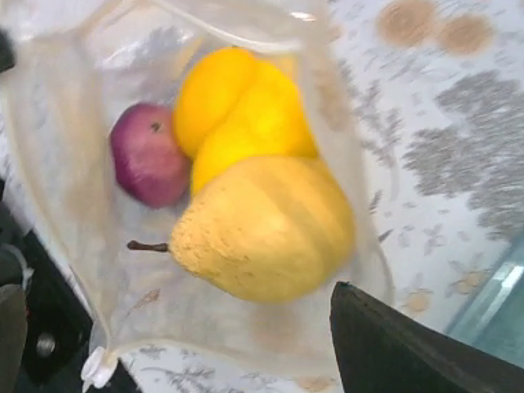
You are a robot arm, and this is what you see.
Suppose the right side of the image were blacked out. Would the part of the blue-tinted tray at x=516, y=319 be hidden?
Yes.
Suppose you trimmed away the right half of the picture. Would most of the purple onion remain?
Yes.
